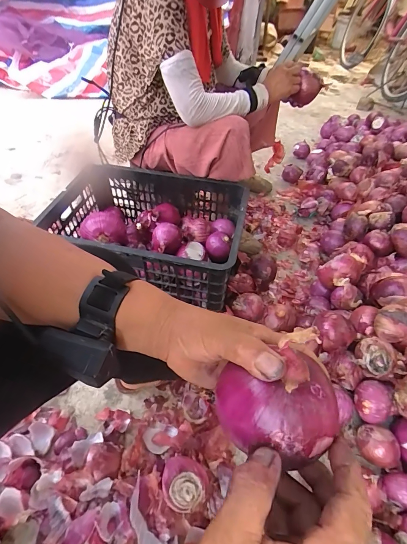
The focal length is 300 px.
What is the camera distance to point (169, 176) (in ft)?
2.860

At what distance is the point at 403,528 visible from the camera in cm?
52.5

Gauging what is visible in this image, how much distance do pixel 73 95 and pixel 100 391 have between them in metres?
1.875

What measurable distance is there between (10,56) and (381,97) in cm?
234.7

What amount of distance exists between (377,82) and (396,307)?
2.377m

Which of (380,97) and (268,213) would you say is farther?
(380,97)

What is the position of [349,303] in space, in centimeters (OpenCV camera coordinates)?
(37.5, 8.0, 76.3)

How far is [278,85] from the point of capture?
804mm

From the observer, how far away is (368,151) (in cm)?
124.8

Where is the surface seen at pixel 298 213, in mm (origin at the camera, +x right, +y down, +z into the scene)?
(378, -231, 1190)

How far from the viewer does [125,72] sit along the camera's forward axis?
77.6 cm

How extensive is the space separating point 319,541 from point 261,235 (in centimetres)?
99.2

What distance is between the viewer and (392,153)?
122.9 centimetres

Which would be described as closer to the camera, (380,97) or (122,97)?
(122,97)

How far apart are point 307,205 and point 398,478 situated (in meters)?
0.877

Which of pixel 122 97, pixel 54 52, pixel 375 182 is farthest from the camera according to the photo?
pixel 54 52

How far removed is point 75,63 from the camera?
1.848 meters

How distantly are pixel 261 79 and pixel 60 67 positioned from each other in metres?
1.642

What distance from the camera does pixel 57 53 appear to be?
186.1cm

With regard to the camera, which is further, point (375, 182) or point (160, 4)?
point (375, 182)

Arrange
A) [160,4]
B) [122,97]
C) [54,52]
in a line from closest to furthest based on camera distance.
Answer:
[160,4]
[122,97]
[54,52]

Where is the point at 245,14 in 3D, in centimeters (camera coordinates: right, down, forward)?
(26.4, -159.9, 185.5)

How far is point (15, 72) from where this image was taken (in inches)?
74.57
